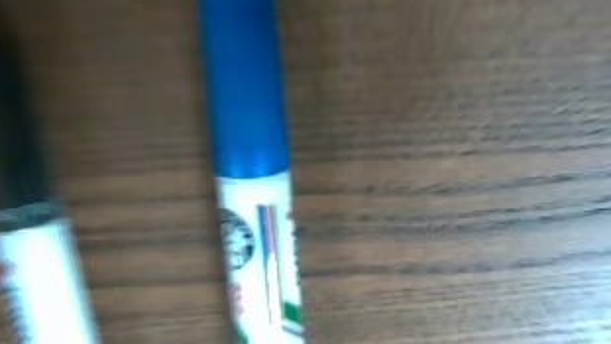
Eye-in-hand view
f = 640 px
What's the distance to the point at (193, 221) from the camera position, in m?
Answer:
Close to 0.153 metres.
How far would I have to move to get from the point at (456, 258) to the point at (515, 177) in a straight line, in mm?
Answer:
Just about 24 millimetres.
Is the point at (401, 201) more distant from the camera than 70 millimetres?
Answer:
yes
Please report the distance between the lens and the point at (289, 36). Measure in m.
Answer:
The depth is 0.140 metres.
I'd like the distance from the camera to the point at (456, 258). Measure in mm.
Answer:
Approximately 149 millimetres.
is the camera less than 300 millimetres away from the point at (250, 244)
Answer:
yes
